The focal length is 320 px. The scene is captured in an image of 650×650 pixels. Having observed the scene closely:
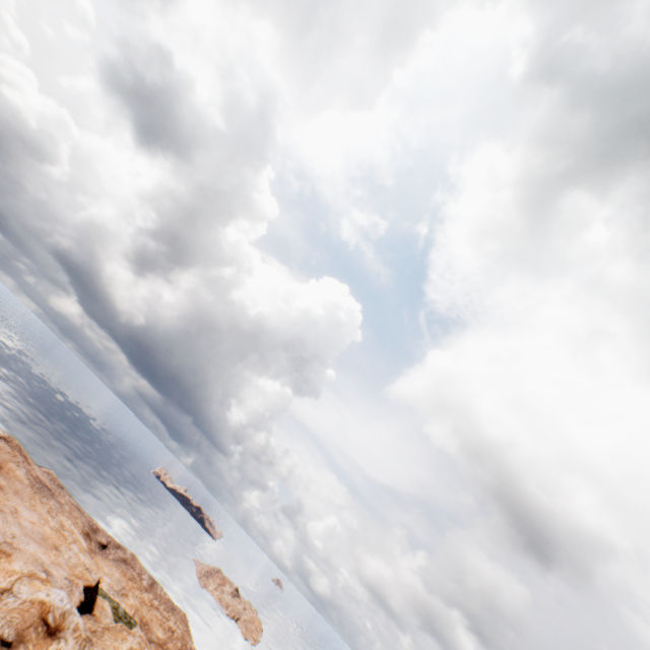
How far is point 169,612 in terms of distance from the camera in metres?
40.9

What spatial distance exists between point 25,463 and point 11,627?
17117mm

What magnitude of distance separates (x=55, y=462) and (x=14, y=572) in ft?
215

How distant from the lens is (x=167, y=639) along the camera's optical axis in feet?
122

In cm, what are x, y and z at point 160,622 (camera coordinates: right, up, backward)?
(-1927, -3491, -3819)

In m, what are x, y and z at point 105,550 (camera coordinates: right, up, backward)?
(-25.48, -26.18, -37.66)

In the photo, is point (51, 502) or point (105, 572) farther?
point (105, 572)

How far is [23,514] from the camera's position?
25.1 metres

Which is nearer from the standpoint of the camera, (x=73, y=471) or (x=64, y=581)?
(x=64, y=581)

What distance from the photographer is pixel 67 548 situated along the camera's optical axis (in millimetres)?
27391

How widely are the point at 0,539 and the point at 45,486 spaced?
38.9ft

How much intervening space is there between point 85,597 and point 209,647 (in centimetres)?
5527

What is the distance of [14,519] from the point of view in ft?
77.4

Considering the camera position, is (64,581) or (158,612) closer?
(64,581)

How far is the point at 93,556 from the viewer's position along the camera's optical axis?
35031 millimetres

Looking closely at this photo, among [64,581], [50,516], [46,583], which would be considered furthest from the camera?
[50,516]

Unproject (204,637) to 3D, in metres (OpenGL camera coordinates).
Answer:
(-24.16, -62.70, -65.25)

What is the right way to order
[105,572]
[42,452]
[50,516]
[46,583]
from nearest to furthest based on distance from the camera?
[46,583] → [50,516] → [105,572] → [42,452]

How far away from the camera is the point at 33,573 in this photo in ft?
69.5

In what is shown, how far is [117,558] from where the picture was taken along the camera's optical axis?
127 ft

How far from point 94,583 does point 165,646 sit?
16305 mm

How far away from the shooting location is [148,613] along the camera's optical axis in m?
37.0

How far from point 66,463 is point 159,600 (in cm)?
5232
